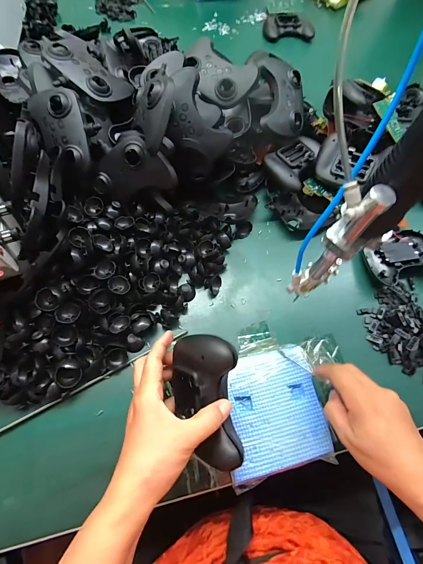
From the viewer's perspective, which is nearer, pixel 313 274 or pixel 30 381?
pixel 313 274

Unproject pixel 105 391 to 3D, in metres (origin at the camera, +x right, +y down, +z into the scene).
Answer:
(-0.130, 0.134, 0.359)

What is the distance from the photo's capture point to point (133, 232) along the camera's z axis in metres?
0.419

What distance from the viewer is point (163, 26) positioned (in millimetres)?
729

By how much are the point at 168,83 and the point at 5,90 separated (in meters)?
0.313

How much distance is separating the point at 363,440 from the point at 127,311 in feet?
0.983

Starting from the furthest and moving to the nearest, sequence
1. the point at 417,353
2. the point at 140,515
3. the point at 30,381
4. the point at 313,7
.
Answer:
the point at 313,7, the point at 417,353, the point at 30,381, the point at 140,515

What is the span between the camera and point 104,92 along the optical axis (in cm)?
41.2

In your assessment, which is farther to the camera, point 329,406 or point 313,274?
point 329,406

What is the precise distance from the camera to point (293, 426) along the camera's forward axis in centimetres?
34.0

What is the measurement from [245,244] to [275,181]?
129 mm

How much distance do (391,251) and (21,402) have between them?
0.558 metres

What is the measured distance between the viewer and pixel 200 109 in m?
0.440

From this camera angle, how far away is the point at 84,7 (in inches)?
29.04

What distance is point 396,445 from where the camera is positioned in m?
0.264

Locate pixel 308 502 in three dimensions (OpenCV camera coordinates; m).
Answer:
(0.150, 0.341, 0.452)

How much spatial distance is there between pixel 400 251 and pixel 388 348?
0.164 metres

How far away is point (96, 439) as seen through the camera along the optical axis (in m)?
0.342

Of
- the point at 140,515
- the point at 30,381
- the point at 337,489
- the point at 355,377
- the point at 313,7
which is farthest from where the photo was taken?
the point at 313,7

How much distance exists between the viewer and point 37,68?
1.332 feet

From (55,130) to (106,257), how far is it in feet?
0.603

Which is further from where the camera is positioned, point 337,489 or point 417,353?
point 337,489

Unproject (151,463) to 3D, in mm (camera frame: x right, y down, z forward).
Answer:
(-48, 145, 234)
